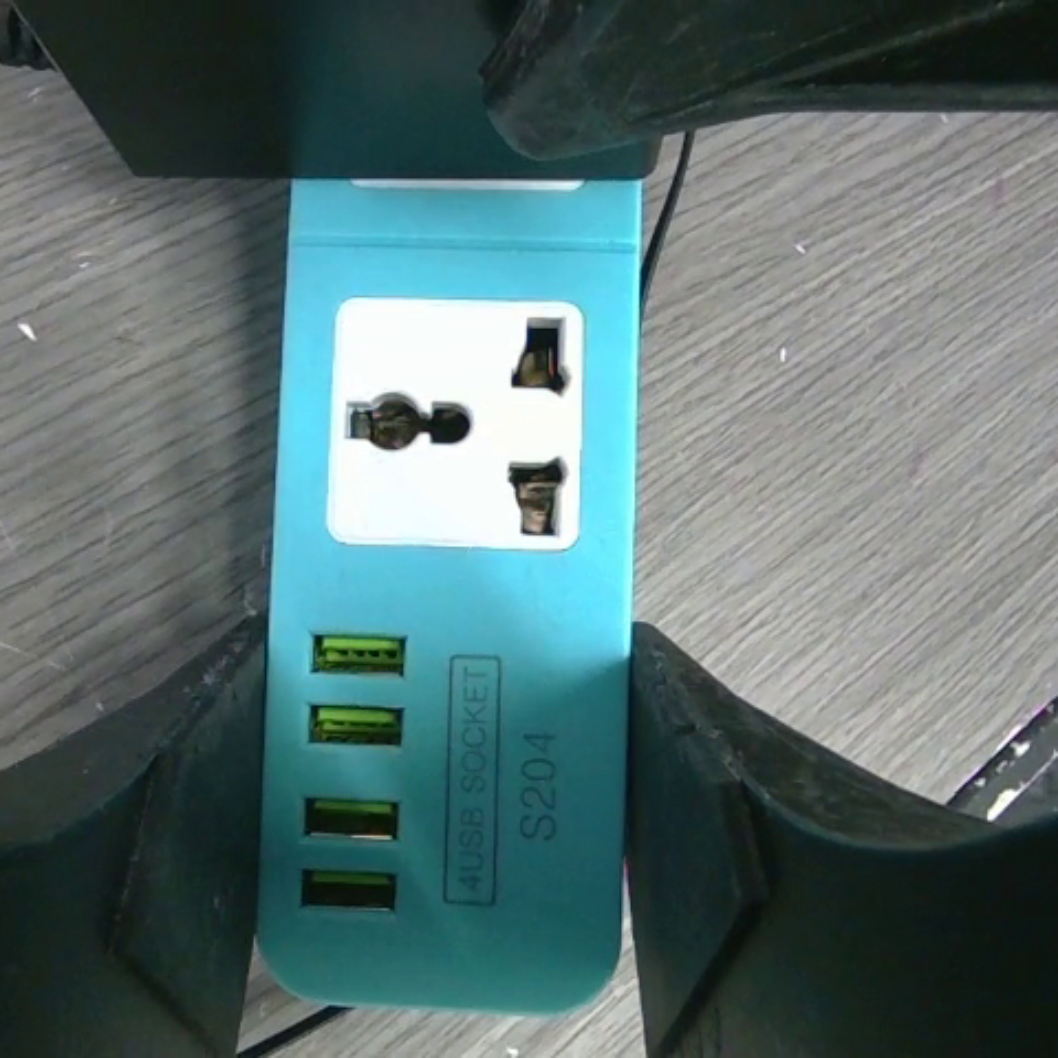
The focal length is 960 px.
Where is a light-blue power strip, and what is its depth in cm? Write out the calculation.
Location: (446, 649)
Edges: (436, 1005), (465, 188)
Apparent span = sqrt((465 - 436)^2 + (1005 - 188)^2) = 818 px
True span: about 10.8 cm
Depth = focal length * true span / apparent span = 960 * 10.8 / 818 = 12.7 cm
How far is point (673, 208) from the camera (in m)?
0.186
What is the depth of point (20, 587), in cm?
14.2
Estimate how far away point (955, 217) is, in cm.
21.8
